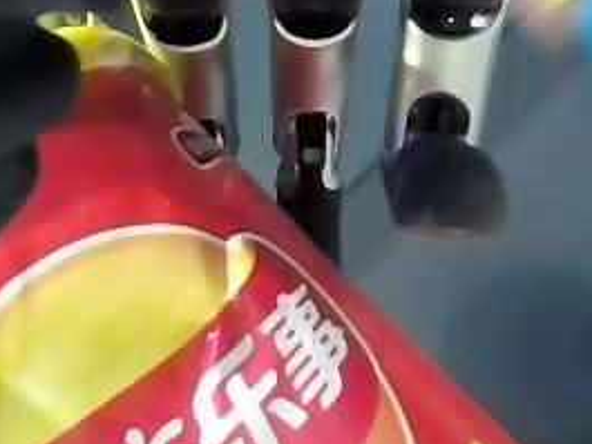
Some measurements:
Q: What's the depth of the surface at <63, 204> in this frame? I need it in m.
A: 0.094 m.
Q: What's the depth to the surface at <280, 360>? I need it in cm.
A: 9.2 cm.
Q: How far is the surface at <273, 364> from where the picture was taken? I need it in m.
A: 0.091 m.
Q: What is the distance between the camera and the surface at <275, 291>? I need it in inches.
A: 3.8 in.
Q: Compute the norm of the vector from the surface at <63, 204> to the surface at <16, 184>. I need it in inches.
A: 1.1 in.
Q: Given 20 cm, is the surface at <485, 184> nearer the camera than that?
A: Yes.
